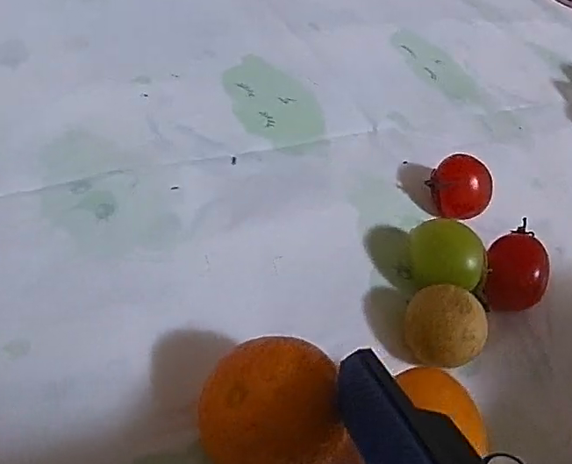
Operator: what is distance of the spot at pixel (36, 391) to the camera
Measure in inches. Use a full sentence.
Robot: From where the picture was taken, the spot at pixel (36, 391) is about 5.3 in away.
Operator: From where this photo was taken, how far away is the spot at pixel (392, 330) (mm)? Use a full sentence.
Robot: Measured from the camera, the spot at pixel (392, 330) is 182 mm away.
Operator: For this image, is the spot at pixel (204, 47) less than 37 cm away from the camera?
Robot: Yes.
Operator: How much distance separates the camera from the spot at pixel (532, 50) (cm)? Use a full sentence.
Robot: Looking through the camera, the spot at pixel (532, 50) is about 37.7 cm away.
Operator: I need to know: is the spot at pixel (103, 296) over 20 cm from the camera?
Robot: No.
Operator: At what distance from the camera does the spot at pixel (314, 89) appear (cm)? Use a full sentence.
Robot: Seen from the camera, the spot at pixel (314, 89) lies at a depth of 26.1 cm.
